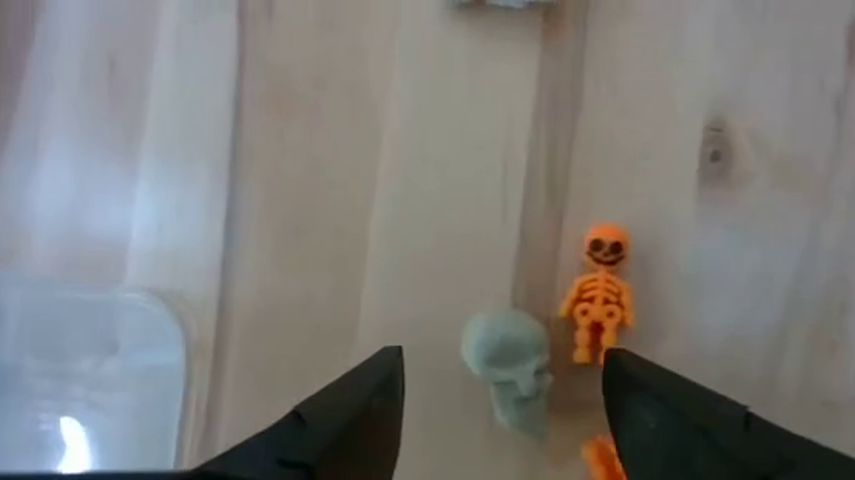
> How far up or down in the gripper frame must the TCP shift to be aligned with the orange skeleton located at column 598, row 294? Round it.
1 cm up.
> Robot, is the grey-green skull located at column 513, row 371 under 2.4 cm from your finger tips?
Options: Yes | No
Yes
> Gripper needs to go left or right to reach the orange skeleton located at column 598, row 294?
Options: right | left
right
